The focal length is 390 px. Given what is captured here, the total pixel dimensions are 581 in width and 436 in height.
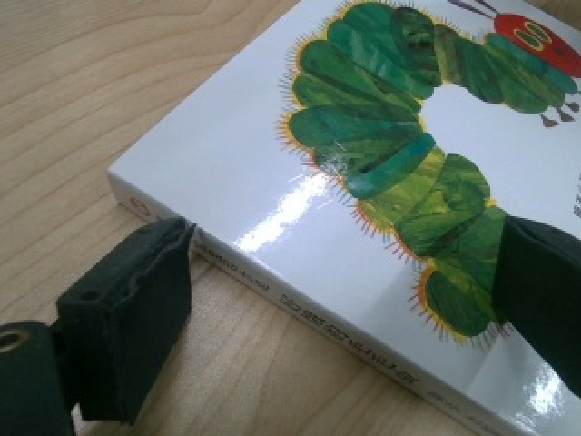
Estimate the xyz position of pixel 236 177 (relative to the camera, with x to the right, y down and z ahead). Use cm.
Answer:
(-1.3, -1.0, 9.5)

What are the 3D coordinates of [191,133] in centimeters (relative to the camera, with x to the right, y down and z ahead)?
(-2.5, -2.1, 10.0)

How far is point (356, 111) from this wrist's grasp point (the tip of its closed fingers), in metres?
0.038

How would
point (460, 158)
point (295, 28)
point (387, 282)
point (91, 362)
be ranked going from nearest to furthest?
point (91, 362)
point (387, 282)
point (460, 158)
point (295, 28)

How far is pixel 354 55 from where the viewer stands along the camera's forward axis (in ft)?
0.436

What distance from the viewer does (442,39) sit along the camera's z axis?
6.08 inches

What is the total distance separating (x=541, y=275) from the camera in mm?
76

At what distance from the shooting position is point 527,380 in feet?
0.276

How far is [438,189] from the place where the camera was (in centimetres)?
10.4

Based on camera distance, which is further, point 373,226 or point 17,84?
point 17,84

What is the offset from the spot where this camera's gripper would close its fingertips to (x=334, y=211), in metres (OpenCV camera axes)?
(-0.003, -0.008, -0.017)

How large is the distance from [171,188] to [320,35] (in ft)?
0.268

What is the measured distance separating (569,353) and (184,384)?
0.264 feet

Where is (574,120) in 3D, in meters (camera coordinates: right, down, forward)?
(0.106, -0.036, 0.143)

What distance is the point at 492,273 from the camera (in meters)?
0.095

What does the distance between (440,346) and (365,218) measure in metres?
0.034

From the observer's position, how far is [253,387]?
3.75 inches

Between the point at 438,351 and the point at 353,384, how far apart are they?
24mm

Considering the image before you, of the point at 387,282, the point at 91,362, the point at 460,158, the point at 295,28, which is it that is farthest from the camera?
the point at 295,28

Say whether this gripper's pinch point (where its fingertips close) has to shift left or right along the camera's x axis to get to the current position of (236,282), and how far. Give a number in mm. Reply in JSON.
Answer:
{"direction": "left", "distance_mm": 28}

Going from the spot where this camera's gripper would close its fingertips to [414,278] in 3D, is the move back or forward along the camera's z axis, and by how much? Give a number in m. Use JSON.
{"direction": "back", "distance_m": 0.022}

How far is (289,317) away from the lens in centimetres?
10.6

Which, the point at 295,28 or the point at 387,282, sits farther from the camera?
the point at 295,28

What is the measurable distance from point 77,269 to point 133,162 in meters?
0.032

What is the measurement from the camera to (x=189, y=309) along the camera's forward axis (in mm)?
97

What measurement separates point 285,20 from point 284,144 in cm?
6.2
